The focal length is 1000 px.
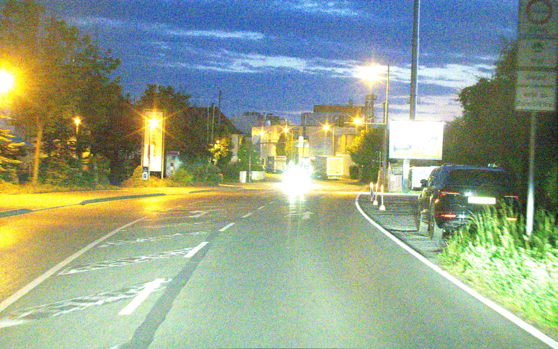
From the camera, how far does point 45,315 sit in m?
9.53

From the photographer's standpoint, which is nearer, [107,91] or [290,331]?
[290,331]

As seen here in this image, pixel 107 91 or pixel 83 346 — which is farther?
pixel 107 91

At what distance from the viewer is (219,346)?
8.24 m

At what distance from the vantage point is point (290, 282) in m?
12.8

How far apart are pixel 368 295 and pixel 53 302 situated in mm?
3624

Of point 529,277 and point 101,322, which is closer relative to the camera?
point 101,322

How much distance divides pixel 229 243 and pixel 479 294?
24.9ft

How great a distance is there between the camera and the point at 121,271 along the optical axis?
13.6m

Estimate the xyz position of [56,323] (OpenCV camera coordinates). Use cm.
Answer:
(-205, 140, 924)

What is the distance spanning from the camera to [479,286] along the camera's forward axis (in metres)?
12.3

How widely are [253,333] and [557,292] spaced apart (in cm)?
308

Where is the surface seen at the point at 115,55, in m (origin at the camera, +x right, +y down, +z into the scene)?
(-7.85, -5.55, 48.32)

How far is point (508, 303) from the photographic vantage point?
1082cm

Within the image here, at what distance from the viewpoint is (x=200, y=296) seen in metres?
11.1

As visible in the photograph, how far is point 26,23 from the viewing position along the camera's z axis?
40.7 metres

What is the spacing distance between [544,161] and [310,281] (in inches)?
1013

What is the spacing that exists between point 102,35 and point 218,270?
29628 mm

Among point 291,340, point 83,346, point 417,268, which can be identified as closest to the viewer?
point 83,346

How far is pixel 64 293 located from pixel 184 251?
5740mm

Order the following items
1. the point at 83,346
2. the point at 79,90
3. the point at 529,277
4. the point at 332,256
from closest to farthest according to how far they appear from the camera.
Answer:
the point at 83,346
the point at 529,277
the point at 332,256
the point at 79,90

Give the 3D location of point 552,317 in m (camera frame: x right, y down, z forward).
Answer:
(2.59, 1.37, 9.40)

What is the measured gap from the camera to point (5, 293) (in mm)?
11206
